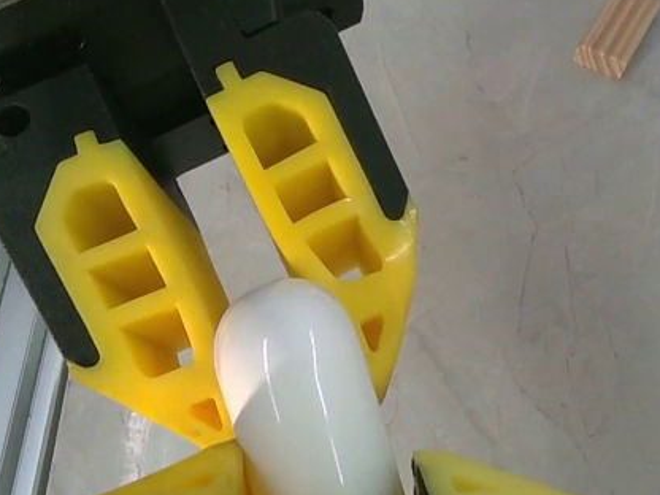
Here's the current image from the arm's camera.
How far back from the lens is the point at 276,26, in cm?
Roughly 10.7 centimeters.
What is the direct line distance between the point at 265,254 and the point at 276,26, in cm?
About 22.3 centimeters.
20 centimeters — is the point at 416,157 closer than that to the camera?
no
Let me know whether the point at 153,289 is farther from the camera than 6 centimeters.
yes
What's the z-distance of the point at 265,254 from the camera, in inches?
The camera is 12.8 inches from the point at 265,254.
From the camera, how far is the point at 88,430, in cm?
It's 28.9 centimeters away.
